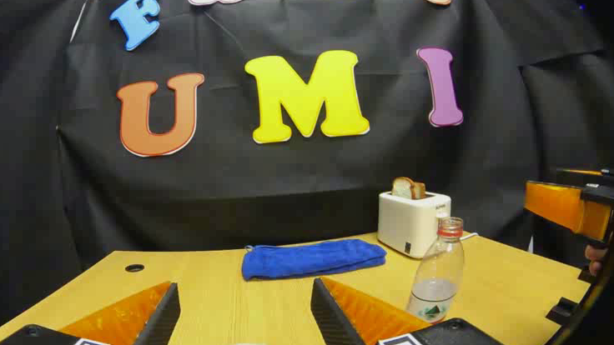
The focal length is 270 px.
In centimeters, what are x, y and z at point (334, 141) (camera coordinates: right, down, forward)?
(7.9, -10.0, 75.0)

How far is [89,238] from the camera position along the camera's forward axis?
0.64 m

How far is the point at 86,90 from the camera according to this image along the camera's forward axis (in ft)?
2.09

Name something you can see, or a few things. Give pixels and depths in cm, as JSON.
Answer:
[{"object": "wooden table", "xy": [217, 287], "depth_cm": 49.3}]

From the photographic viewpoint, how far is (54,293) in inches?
12.11

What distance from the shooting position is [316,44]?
0.74 m

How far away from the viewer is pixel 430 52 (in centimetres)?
79.6

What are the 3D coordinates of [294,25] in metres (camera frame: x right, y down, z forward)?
(-0.014, -0.537, 0.742)

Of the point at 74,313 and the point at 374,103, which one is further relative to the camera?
the point at 374,103

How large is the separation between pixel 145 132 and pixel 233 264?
50.5 centimetres

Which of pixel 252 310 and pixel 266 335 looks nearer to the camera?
pixel 266 335

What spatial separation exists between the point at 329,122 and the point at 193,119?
1.283 feet

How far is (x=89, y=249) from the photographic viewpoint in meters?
0.63

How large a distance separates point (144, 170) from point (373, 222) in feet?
2.34

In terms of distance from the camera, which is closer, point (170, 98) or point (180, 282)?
point (180, 282)

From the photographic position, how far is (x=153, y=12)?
0.70m

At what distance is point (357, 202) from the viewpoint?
2.541ft

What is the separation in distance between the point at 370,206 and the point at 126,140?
776 mm
